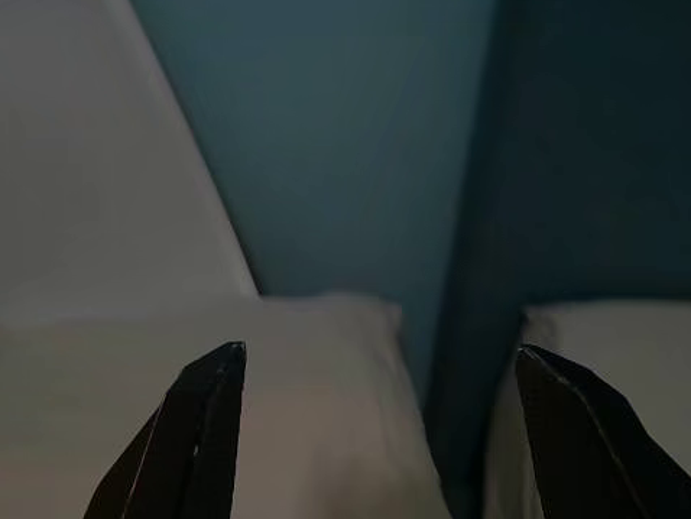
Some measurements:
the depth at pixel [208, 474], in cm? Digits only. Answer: 8.0
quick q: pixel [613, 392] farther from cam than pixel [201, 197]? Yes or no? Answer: No
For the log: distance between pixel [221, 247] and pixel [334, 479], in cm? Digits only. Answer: 24.8
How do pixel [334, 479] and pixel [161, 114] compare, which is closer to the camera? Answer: pixel [334, 479]
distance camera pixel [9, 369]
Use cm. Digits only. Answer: 41.8
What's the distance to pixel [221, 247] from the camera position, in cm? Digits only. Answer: 51.6
